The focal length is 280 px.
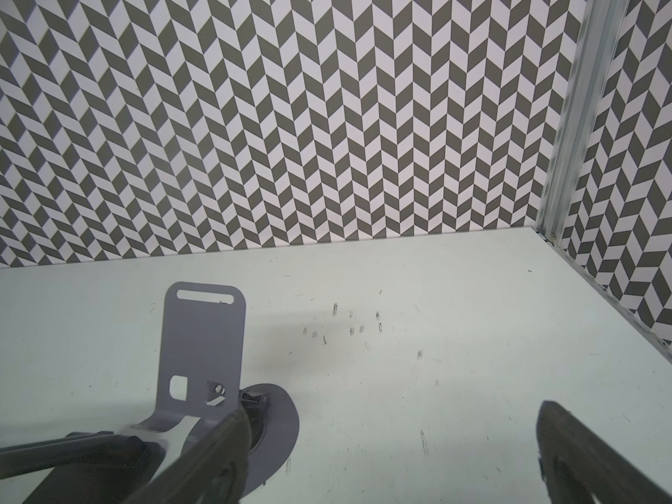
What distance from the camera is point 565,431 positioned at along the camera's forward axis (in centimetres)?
6.6

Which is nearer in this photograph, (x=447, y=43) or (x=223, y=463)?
(x=223, y=463)

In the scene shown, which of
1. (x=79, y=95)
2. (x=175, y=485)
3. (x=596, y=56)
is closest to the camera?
(x=175, y=485)

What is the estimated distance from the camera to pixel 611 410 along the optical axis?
0.18m

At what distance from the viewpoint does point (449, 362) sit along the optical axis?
9.54 inches

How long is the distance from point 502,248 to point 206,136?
458mm

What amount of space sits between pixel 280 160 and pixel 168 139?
16.0 centimetres

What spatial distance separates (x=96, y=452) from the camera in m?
0.21

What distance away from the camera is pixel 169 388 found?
0.19m

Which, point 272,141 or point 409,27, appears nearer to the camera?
point 409,27

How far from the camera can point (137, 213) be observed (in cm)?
52.4

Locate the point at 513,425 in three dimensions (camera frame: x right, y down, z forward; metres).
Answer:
(0.132, 0.122, 0.186)

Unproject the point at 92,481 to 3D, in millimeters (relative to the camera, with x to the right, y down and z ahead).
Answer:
(-158, 142, 209)

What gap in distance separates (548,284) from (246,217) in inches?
17.97

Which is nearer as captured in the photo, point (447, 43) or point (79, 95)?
point (447, 43)

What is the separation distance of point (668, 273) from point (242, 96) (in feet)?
1.83

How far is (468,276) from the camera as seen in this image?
1.117 ft

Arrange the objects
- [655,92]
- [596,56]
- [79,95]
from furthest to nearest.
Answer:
[79,95] → [596,56] → [655,92]

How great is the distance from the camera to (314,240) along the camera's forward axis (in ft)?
1.66

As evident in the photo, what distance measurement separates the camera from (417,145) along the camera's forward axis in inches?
16.41

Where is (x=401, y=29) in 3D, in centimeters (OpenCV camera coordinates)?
(8.7, -26.4, 35.9)

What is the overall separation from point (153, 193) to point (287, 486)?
464 millimetres

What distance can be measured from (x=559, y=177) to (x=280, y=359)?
1.528 feet
